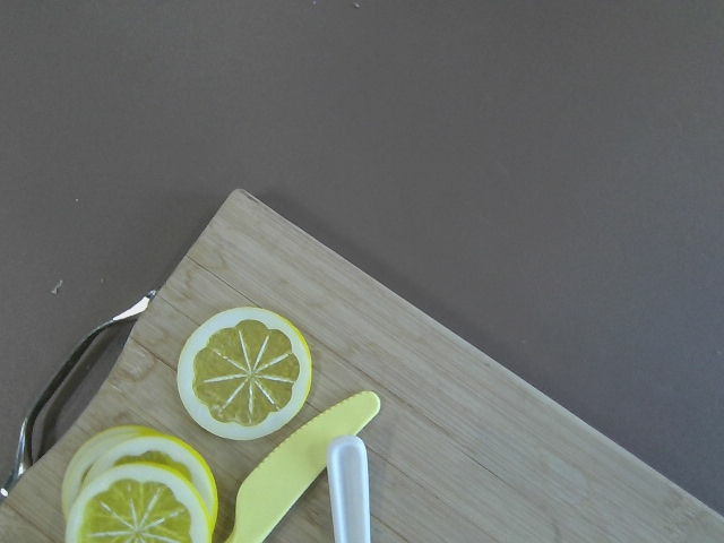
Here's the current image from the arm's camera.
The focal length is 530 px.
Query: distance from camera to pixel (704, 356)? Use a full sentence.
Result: Pixel (704, 356) has a depth from the camera of 24.9 centimeters.
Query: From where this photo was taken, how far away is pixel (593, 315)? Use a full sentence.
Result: In camera coordinates, pixel (593, 315) has a depth of 25.2 centimeters.
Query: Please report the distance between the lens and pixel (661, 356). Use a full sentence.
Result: The depth of pixel (661, 356) is 24.9 centimeters.
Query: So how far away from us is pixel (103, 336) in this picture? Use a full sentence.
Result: The camera's distance to pixel (103, 336) comes out to 25.6 centimeters.
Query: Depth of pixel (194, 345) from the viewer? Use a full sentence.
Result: The z-distance from the camera to pixel (194, 345) is 23.3 centimeters.
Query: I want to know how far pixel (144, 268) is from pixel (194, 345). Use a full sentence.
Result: The estimated distance from pixel (194, 345) to pixel (144, 268) is 5.4 centimeters.
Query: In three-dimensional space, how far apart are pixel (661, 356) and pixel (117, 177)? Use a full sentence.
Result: The segment joining pixel (661, 356) and pixel (117, 177) has a length of 28.0 centimeters.
